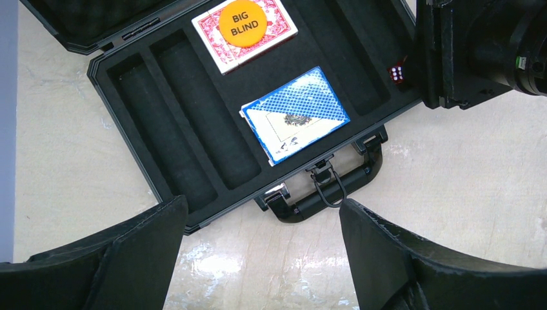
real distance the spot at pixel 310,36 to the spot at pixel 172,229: 246 mm
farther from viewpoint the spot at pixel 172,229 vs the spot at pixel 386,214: the spot at pixel 386,214
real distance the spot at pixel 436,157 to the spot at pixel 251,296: 287 mm
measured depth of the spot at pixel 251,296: 339 mm
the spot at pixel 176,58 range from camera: 309 mm
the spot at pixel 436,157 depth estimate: 348 mm
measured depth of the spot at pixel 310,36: 293 mm
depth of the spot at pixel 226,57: 285 mm
